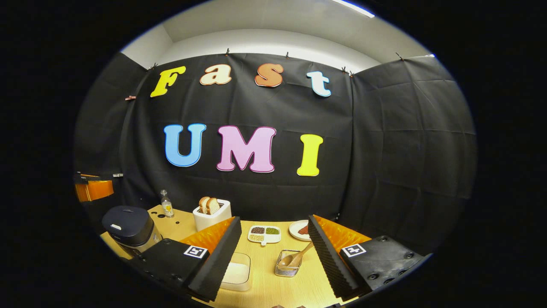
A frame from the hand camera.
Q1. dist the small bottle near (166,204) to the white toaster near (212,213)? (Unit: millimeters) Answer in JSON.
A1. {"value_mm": 347}

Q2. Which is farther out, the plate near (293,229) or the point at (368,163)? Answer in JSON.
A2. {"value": "point at (368,163)"}

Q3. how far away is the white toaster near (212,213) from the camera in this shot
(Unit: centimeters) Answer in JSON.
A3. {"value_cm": 49.9}

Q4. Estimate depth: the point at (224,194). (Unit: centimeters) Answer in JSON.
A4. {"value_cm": 80.2}

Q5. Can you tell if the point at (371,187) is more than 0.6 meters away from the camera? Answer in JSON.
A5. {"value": true}

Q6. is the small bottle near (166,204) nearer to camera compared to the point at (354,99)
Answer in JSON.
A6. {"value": true}

